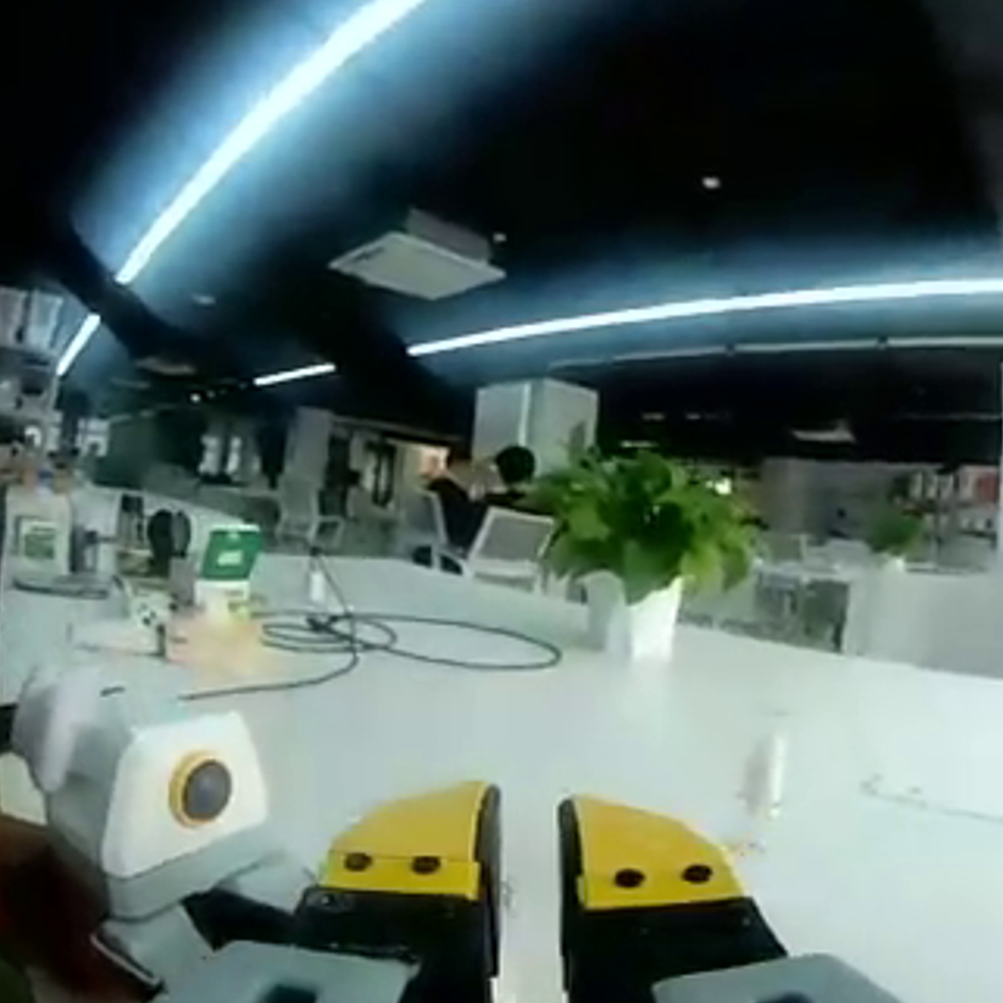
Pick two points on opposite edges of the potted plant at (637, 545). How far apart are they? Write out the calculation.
True span ≈ 25.1 cm
Opposite edges: (559, 470), (681, 587)
Span in the image = √((681 - 559)² + (587 - 470)²) = 169 px
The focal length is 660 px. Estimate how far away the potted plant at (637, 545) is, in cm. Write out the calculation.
Distance from the camera = focal length × true span / span in the image = 660 × 25.1 / 169 = 98.0 cm
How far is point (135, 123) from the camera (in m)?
2.676
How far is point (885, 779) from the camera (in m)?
0.499
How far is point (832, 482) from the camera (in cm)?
491.3
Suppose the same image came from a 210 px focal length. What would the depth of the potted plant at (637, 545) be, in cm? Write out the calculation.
Distance from the camera = focal length × true span / span in the image = 210 × 25.1 / 169 = 31.2 cm
